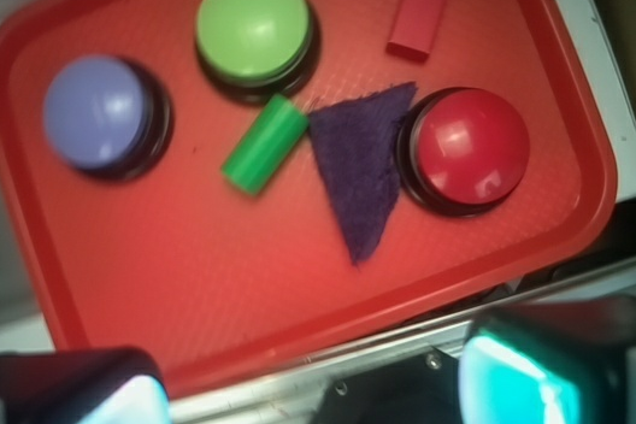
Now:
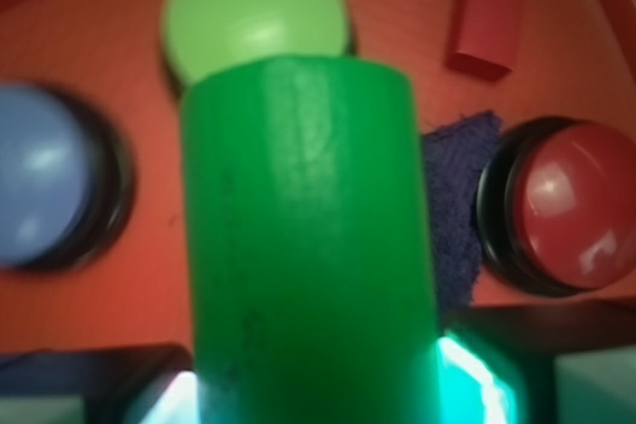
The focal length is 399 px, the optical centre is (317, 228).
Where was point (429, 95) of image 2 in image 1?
[372, 71]
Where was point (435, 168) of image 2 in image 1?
[366, 119]
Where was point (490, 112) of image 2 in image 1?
[411, 83]
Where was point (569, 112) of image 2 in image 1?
[480, 85]
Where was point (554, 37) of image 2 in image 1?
[473, 30]
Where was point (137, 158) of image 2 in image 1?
[176, 109]
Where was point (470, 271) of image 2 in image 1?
[386, 189]
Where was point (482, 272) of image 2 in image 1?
[404, 197]
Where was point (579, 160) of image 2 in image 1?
[464, 114]
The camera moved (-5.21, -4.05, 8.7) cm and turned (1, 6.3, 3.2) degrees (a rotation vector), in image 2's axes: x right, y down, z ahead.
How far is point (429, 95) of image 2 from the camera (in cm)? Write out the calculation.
Same point in image 1: (372, 71)
Lens distortion: small
Corrected for the turn = (372, 71) rotated by (-1, -6.3, -3.2) degrees = (319, 79)
Disparity in x = 319 - 429 = -110 px
Pixels from centre = 319 - 317 = 2 px
Depth = (focal length * move right - pixels from centre * move ahead) / disparity = (399 * (-5.21) - 2 * 8.7) / (-110) = (-2078.79 - 17.4) / (-110) = -2096.19 / (-110) = 19.1 cm
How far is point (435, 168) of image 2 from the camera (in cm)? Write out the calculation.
Same point in image 1: (366, 119)
Lens distortion: small
Corrected for the turn = (366, 119) rotated by (-1, -6.3, -3.2) degrees = (316, 126)
Disparity in x = 316 - 435 = -119 px
Pixels from centre = 316 - 317 = -1 px
Depth = (focal length * move right - pixels from centre * move ahead) / disparity = (399 * (-5.21) - (-1) * 8.7) / (-119) = (-2078.79 - (-8.7)) / (-119) = -2070.09 / (-119) = 17.4 cm
